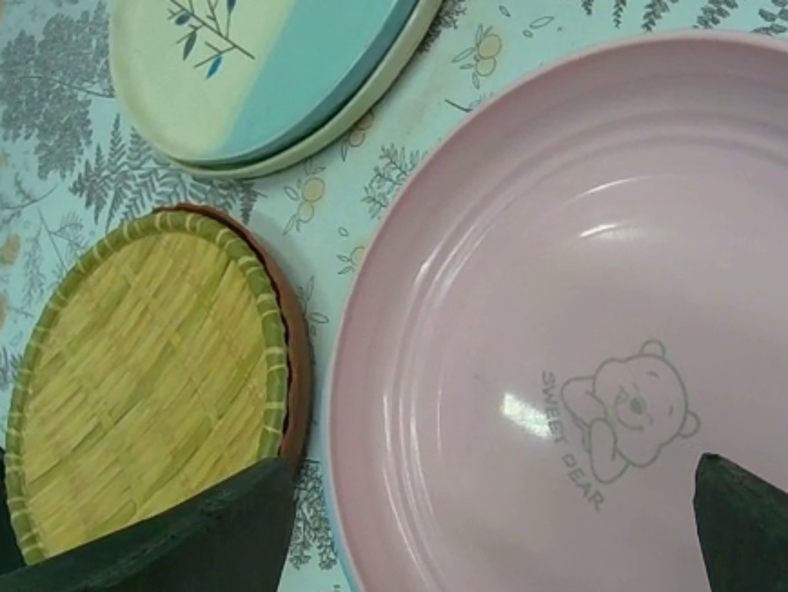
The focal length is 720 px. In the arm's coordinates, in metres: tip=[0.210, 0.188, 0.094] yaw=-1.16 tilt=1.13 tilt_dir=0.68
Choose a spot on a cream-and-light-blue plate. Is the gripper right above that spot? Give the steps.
Cream-and-light-blue plate: pixel (242, 39)
Going straight down, the gripper lands at: (611, 485)
Offset right in the image ≈ -0.161 m
Offset up in the image ≈ 0.198 m
Image right, in the arm's axes = (cos(yaw), sin(yaw)) = (cos(-1.16), sin(-1.16)) = (0.399, -0.917)
Image up, in the arm's axes = (-sin(yaw), cos(yaw)) = (0.917, 0.399)
Move = offset right × image right + offset up × image up = -0.161 × (0.399, -0.917) + 0.198 × (0.917, 0.399) = (0.117, 0.227) m
Goal = tip + move = (0.210, 0.188) + (0.117, 0.227) = (0.327, 0.415) m
Length of the move = √(0.117² + 0.227²) = 0.255 m
Lined up (within 0.02 m)? 0.255 ≥ 0.02, so no
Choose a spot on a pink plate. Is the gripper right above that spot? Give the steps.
Pink plate: pixel (699, 242)
Going straight down, the gripper lands at: (611, 485)
Offset right in the image ≈ 0.030 m
Offset up in the image ≈ 0.068 m
Image right, in the arm's axes = (cos(yaw), sin(yaw)) = (cos(-1.16), sin(-1.16)) = (0.399, -0.917)
Image up, in the arm's axes = (-sin(yaw), cos(yaw)) = (0.917, 0.399)
Move = offset right × image right + offset up × image up = 0.030 × (0.399, -0.917) + 0.068 × (0.917, 0.399) = (0.074, 0.000) m
Goal = tip + move = (0.210, 0.188) + (0.074, 0.000) = (0.284, 0.188) m
Length of the move = √(0.074² + 0.000²) = 0.074 m
Lined up (within 0.02 m)? 0.074 ≥ 0.02, so no
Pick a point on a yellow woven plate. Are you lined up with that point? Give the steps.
Yellow woven plate: pixel (155, 373)
Going straight down, the gripper lands at: (611, 485)
Offset right in the image ≈ -0.217 m
Offset up in the image ≈ 0.055 m
Image right, in the arm's axes = (cos(yaw), sin(yaw)) = (cos(-1.16), sin(-1.16)) = (0.399, -0.917)
Image up, in the arm's axes = (-sin(yaw), cos(yaw)) = (0.917, 0.399)
Move = offset right × image right + offset up × image up = -0.217 × (0.399, -0.917) + 0.055 × (0.917, 0.399) = (-0.036, 0.221) m
Goal = tip + move = (0.210, 0.188) + (-0.036, 0.221) = (0.174, 0.409) m
Length of the move = √((-0.036)² + 0.221²) = 0.224 m
Lined up (within 0.02 m)? 0.224 ≥ 0.02, so no
